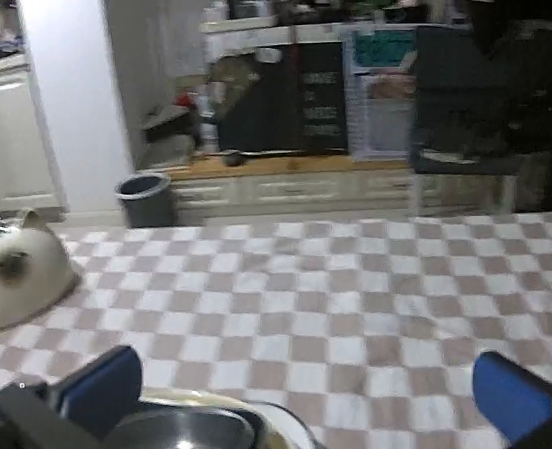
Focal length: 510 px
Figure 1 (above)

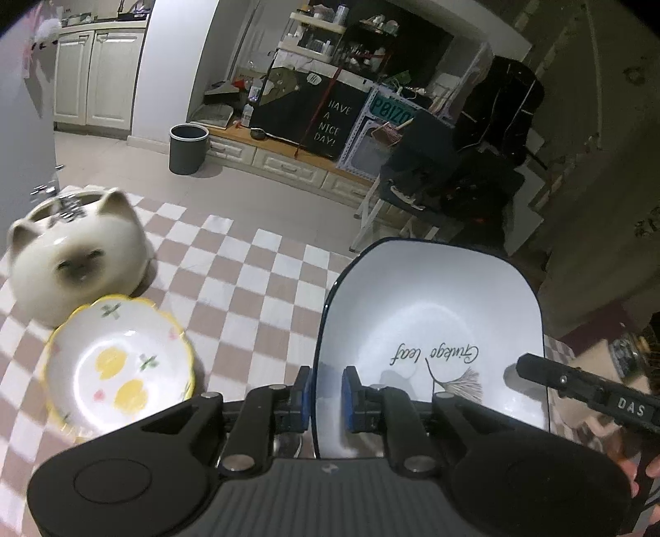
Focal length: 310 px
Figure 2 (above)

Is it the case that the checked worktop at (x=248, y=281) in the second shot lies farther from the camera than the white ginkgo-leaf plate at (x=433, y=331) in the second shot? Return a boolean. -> true
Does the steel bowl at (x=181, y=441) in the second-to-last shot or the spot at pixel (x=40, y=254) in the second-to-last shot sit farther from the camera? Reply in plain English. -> For the steel bowl at (x=181, y=441) in the second-to-last shot versus the spot at pixel (x=40, y=254) in the second-to-last shot, the deeper object is the spot at pixel (x=40, y=254) in the second-to-last shot.
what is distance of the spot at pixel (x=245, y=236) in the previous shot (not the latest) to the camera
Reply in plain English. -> The camera is separated from the spot at pixel (x=245, y=236) in the previous shot (not the latest) by 0.730 m.
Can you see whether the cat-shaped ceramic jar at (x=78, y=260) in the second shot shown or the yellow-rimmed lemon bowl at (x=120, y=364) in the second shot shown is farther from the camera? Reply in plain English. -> Between the cat-shaped ceramic jar at (x=78, y=260) in the second shot shown and the yellow-rimmed lemon bowl at (x=120, y=364) in the second shot shown, the one lying at greater depth is the yellow-rimmed lemon bowl.
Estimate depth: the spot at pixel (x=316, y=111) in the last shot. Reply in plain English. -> From the lens, the spot at pixel (x=316, y=111) in the last shot is about 1.612 m away.
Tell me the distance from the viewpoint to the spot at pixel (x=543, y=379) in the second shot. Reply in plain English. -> From where the picture was taken, the spot at pixel (x=543, y=379) in the second shot is about 0.168 m away.
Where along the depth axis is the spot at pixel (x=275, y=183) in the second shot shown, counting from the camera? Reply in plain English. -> The spot at pixel (x=275, y=183) in the second shot shown lies at roughly 1.904 m from the camera.
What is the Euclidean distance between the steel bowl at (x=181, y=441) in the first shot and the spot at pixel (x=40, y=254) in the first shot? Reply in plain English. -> The segment joining the steel bowl at (x=181, y=441) in the first shot and the spot at pixel (x=40, y=254) in the first shot has a length of 0.392 m.
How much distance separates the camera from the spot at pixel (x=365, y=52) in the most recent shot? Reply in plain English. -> Seen from the camera, the spot at pixel (x=365, y=52) in the most recent shot lies at a depth of 1.377 m.
